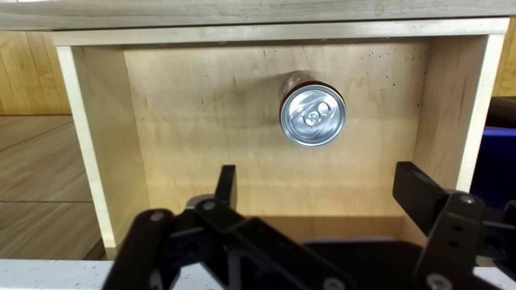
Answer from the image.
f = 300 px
Tell me if the can at x=312, y=107 would slide into a 3 cm opening without touching the sides. no
The can at x=312, y=107 — depth? Use a full sentence. The depth of the can at x=312, y=107 is 24.3 cm.
